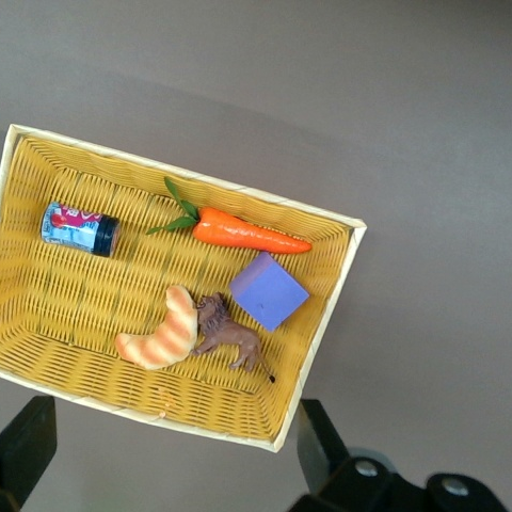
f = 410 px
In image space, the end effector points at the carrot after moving up.
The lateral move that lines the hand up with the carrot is 1.0 in to the right.
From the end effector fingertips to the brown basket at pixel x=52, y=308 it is 15.8 in.
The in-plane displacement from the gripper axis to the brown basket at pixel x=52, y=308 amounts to 7.2 in to the left and 1.8 in down.
